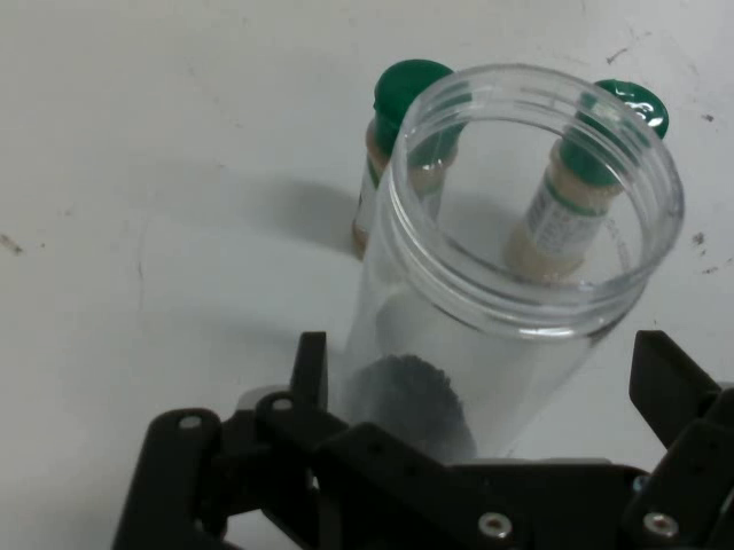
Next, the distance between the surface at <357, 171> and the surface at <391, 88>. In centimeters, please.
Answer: about 10.8 cm
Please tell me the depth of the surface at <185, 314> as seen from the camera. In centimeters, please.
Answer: about 31.6 cm
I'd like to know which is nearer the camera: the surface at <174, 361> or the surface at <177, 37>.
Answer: the surface at <174, 361>
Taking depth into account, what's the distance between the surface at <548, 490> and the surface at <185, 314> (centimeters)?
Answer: about 23.3 cm
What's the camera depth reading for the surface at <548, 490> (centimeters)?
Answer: about 11.2 cm
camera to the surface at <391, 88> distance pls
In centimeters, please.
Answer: about 26.6 cm
